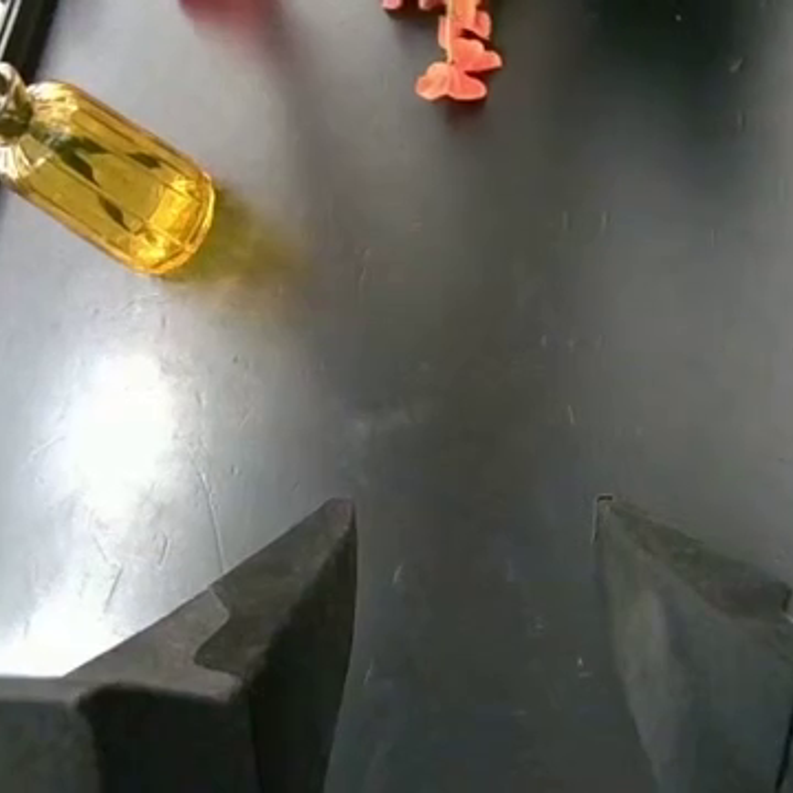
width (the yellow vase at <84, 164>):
2.2 inches
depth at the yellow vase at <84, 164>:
12.4 inches
